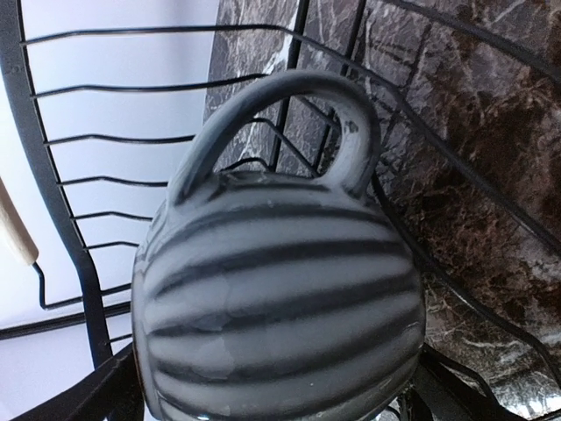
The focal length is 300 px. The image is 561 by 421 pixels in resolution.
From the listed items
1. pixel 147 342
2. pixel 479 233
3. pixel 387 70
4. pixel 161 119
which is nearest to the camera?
pixel 147 342

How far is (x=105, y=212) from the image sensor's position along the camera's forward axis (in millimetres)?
474

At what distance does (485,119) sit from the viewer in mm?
76

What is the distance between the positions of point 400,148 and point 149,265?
0.10m

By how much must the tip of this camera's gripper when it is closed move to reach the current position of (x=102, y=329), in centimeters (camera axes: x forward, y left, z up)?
(6.9, 11.0, -2.4)

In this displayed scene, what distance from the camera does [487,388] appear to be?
0.08m

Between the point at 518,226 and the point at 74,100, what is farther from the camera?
the point at 74,100

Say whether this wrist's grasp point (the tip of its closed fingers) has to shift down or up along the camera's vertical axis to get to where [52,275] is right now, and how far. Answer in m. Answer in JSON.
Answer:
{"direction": "down", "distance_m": 0.096}

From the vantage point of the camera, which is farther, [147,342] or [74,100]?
[74,100]

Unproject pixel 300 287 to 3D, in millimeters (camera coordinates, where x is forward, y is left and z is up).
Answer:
(60, -6, -16)

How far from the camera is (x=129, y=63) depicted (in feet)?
0.95

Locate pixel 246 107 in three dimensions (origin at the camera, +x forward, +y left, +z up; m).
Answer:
(0.065, 0.006, 0.024)

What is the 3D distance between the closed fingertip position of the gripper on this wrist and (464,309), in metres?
0.07

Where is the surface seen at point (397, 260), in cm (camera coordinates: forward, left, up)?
(7.2, -3.2, -1.3)

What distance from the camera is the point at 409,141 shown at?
0.11 m

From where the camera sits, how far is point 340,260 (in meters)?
0.07

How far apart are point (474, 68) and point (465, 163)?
32mm

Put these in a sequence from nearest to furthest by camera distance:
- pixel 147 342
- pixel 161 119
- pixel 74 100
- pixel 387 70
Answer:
1. pixel 147 342
2. pixel 387 70
3. pixel 74 100
4. pixel 161 119

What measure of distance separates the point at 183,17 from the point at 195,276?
321 millimetres

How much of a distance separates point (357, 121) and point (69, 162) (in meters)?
0.42

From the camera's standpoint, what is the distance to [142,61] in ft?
0.98

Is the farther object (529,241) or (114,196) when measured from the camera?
(114,196)

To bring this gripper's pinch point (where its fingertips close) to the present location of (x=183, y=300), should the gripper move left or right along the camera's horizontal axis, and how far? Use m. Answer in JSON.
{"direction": "left", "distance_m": 0.019}

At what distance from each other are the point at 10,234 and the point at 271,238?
0.592 feet

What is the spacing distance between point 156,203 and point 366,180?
0.50 meters

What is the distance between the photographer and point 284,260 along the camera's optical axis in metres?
0.06

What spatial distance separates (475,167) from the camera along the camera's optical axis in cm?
8.4
